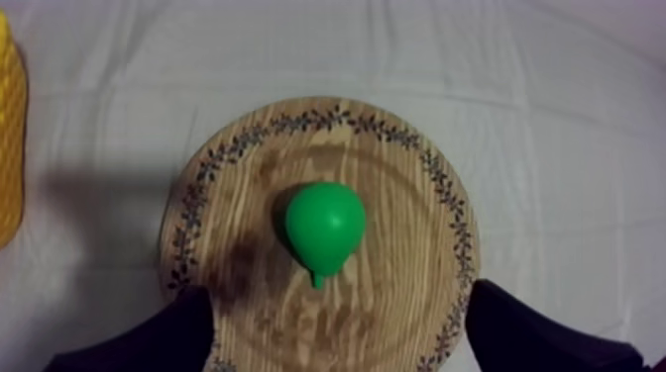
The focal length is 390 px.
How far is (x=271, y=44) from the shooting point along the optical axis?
0.398 meters

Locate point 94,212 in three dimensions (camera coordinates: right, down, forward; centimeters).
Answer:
(-22.6, 2.2, 31.2)

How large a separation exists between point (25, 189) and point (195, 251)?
7.55 inches

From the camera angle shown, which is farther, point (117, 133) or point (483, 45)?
point (483, 45)

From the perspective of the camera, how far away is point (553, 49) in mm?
528

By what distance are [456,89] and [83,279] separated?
18.48 inches

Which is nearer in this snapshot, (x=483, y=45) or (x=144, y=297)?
(x=144, y=297)

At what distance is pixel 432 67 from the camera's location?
0.447 m

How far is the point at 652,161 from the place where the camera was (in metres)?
0.589

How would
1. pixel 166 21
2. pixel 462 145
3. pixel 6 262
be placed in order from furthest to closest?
pixel 462 145 → pixel 166 21 → pixel 6 262

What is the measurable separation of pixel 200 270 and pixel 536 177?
431 mm

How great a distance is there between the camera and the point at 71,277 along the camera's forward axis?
11.78 inches

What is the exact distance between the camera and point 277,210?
1.162 ft

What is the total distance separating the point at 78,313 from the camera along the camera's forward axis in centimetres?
29.4

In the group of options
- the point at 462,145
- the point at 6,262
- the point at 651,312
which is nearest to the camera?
the point at 6,262

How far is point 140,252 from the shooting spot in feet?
1.055

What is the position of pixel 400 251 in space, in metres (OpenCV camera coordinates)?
(0.069, 0.064, 0.384)

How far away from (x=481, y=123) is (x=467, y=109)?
25 mm

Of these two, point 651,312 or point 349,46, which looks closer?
point 349,46

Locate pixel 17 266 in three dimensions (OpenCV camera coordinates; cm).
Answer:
(-31.9, 7.8, 28.4)

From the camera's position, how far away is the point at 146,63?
1.153ft

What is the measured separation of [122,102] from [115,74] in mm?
33

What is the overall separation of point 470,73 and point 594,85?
303 millimetres
